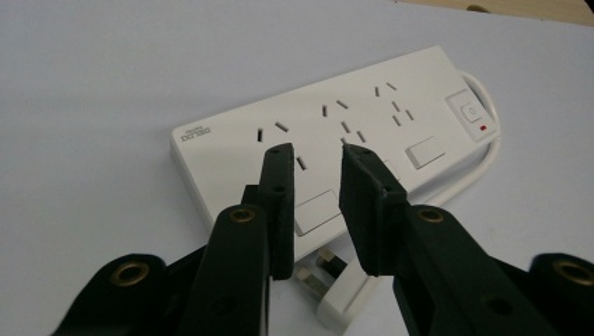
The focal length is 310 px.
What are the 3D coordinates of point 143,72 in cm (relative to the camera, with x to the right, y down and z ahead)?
(-9.2, -5.8, 18.1)

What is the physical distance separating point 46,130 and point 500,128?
0.320 meters

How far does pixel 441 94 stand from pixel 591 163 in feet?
0.620

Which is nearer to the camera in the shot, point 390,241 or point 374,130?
point 390,241

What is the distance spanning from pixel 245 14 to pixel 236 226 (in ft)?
0.658

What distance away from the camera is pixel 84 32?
0.179 m

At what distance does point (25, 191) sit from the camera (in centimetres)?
14.3

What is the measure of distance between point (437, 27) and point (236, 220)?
298mm

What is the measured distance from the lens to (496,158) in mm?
243

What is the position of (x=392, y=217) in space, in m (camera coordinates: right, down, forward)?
(0.025, 0.013, 0.079)

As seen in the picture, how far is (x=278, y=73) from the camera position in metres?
0.210

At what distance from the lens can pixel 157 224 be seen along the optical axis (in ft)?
0.505

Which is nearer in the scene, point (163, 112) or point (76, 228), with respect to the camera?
point (76, 228)

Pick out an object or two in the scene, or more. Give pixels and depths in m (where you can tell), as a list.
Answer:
- cable [491,150]
- white power strip [336,132]: 0.177 m

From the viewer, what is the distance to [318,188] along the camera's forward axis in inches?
6.34

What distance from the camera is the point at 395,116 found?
0.195m

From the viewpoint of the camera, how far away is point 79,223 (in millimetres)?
144

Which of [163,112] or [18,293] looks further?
[163,112]
